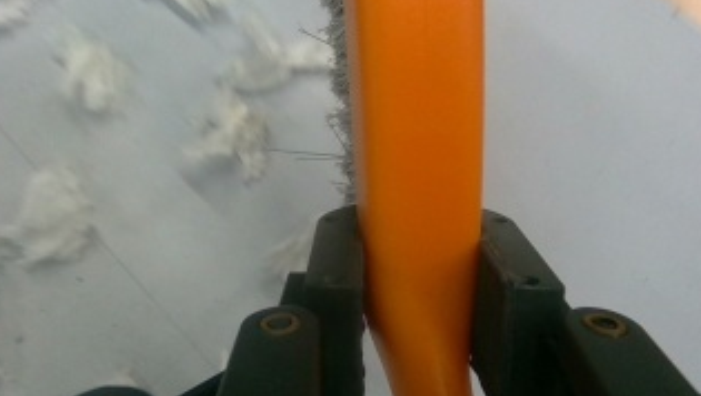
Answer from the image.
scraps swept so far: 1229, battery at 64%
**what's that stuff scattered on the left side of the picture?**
those are crumpled white scraps that look like bits of tissue or paper.

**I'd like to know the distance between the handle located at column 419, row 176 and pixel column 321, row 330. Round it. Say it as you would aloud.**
three centimetres

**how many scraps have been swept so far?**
1229 scraps have been swept so far.

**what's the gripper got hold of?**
an orange handle, probably a brush's

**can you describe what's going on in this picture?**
a dark two-jawed gripper is closed around an orange object with grey bristles along its left side, probably a brush. behind it is a pale grey surface, with crumpled white scraps scattered over the left part.

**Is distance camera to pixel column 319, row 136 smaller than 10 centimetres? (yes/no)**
no

